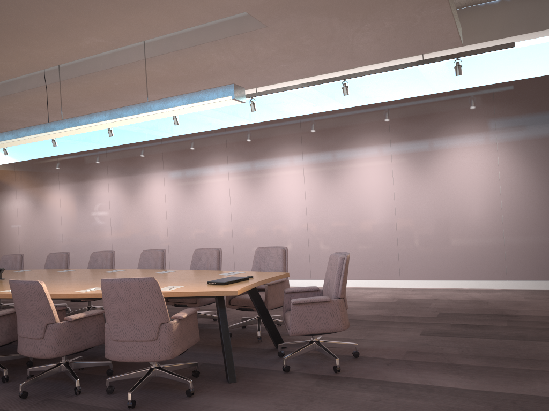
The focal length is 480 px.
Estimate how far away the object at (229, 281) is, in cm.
434.6
